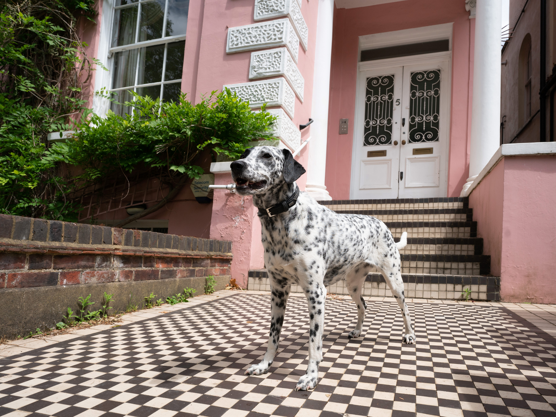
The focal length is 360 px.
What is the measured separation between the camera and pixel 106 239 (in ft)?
9.07

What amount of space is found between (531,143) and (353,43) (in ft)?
17.2

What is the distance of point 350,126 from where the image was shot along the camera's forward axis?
25.3ft

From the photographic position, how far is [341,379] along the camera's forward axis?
1746 millimetres

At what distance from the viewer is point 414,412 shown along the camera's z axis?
4.61ft

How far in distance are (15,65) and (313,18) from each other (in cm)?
520

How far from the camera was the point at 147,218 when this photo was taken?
18.6ft

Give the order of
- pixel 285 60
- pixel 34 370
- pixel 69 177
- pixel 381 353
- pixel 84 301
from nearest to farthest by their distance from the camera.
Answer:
pixel 34 370 → pixel 381 353 → pixel 84 301 → pixel 285 60 → pixel 69 177

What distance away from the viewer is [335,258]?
1.98 metres

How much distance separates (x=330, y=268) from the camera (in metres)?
1.98

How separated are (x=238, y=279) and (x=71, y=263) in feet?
7.66

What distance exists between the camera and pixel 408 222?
5.29 meters

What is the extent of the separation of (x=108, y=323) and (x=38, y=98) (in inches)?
203

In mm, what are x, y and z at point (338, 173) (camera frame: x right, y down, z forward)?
(1278, -740, 7681)

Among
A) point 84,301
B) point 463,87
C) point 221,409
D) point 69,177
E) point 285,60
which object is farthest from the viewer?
point 463,87

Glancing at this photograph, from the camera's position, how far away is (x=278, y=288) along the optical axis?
1.91 m

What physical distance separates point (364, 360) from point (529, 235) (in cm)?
286

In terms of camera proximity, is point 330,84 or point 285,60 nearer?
point 285,60

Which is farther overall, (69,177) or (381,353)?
(69,177)

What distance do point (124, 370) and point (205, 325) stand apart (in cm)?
98

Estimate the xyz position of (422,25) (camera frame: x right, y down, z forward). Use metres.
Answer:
(3.02, -3.82, 7.51)

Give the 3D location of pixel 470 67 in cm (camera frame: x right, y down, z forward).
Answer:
(373, -272, 695)

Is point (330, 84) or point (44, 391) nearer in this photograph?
point (44, 391)
